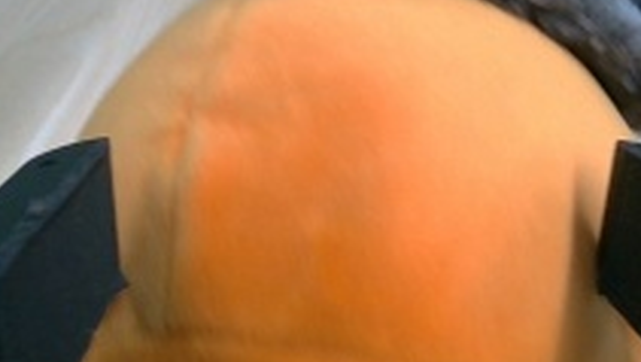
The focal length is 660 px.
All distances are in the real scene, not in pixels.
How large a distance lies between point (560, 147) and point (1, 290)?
0.08 m

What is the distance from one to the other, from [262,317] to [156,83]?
4.2 cm

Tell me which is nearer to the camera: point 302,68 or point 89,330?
point 89,330

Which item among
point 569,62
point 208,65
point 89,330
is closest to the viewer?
point 89,330

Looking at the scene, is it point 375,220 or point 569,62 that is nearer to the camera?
point 375,220

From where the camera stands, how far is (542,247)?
3.68 inches

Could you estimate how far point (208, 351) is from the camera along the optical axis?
0.09m

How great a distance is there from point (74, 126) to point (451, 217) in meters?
0.16

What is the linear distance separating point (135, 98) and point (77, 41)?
0.16 metres

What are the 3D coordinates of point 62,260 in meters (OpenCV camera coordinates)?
(-0.030, 0.009, 0.076)

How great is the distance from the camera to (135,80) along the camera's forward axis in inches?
4.41

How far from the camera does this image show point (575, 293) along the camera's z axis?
9.4 cm

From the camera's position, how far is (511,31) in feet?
0.41

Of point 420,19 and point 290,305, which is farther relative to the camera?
point 420,19

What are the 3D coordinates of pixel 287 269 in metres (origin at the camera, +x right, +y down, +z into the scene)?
(-0.005, 0.013, 0.097)

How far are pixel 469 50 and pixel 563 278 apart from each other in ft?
0.15

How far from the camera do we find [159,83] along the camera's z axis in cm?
10.4

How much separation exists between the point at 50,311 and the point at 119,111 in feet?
0.15

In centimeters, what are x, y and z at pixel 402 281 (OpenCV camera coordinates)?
(1.2, 1.5, 10.1)

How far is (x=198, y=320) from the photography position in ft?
0.29

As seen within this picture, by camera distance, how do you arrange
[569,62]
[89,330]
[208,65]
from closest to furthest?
[89,330]
[208,65]
[569,62]

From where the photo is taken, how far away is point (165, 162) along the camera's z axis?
9.5 centimetres

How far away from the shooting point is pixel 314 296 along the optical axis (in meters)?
0.09
